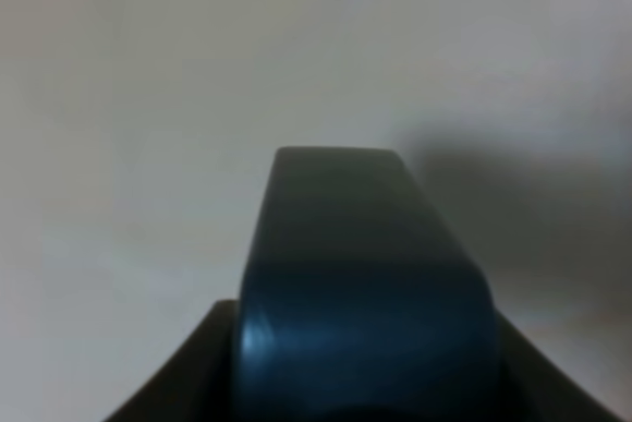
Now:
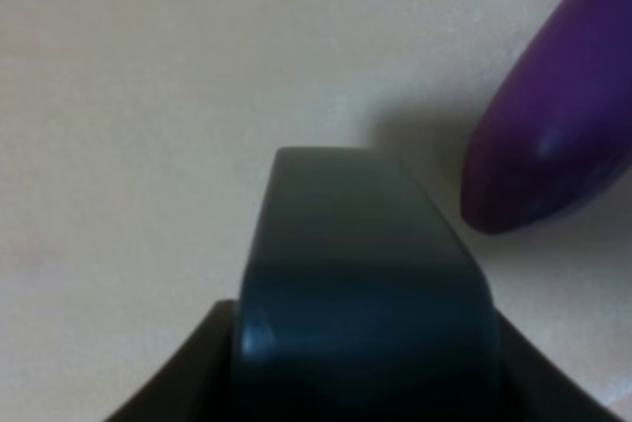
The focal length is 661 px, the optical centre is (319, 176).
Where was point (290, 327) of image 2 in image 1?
moved
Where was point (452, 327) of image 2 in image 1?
on the gripper
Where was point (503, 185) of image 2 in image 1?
out of view
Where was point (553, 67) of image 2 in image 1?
out of view
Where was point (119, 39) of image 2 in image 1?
out of view
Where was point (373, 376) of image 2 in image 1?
moved
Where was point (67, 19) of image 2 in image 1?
out of view
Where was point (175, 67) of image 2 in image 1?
out of view
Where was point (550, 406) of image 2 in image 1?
on the gripper
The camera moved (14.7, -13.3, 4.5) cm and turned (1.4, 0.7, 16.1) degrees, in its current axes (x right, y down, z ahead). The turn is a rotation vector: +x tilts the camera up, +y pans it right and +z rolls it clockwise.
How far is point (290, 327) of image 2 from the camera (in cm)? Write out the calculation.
Same point in image 1: it moved, so can't triangulate
Depth by eye: about 9.0 cm
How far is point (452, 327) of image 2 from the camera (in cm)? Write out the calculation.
Same point in image 1: it moves with the camera, so can't triangulate
Depth by eye: about 9.2 cm
